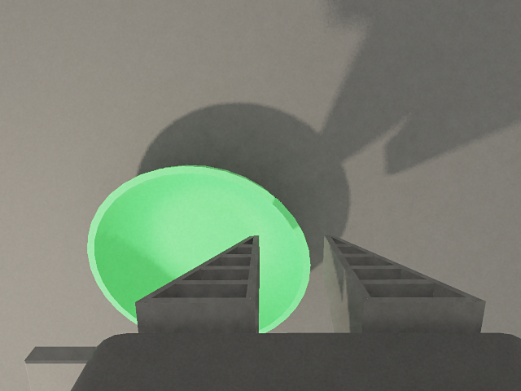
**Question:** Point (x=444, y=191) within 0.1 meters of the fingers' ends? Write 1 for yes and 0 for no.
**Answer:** 1

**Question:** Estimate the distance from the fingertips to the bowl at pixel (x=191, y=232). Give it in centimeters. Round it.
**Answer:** The bowl at pixel (x=191, y=232) is 6 centimeters away.

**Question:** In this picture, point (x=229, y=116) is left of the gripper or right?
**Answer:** Left, that's it.

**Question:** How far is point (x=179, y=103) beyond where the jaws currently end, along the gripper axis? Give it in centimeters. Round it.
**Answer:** Around 3 centimeters to go.

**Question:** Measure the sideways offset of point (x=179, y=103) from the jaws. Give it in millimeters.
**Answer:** It's 47 millimeters left.

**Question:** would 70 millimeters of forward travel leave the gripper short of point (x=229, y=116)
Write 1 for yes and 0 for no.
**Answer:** 0

